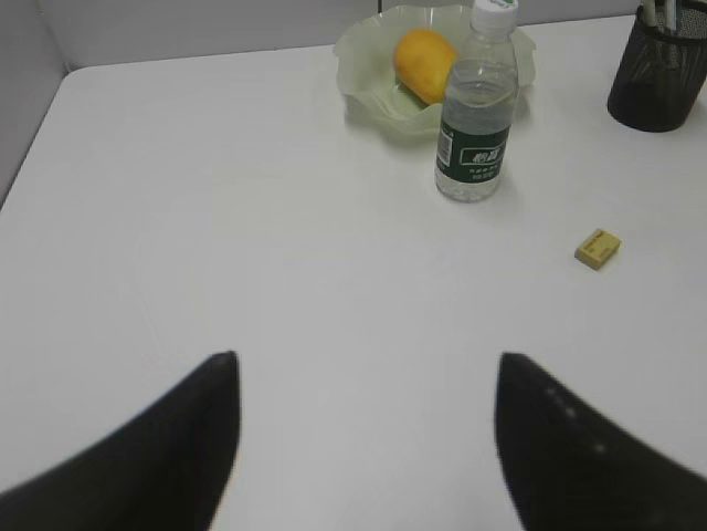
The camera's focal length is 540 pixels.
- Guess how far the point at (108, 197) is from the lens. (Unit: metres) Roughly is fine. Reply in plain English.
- From the viewpoint of this photo, the point at (108, 197) is 0.52m away.
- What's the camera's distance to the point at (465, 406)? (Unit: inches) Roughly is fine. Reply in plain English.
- The range from the camera to the point at (465, 406) is 14in.
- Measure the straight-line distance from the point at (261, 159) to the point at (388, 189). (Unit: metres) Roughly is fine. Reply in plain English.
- The direct distance between the point at (261, 159) and the point at (388, 189) works out to 0.13m.
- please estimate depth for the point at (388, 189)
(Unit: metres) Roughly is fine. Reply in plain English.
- In camera coordinates, the point at (388, 189) has a depth of 0.51m.
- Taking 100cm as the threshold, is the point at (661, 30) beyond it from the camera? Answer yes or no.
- no
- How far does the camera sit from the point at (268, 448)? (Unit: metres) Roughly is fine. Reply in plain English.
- Looking through the camera, the point at (268, 448) is about 0.35m away.
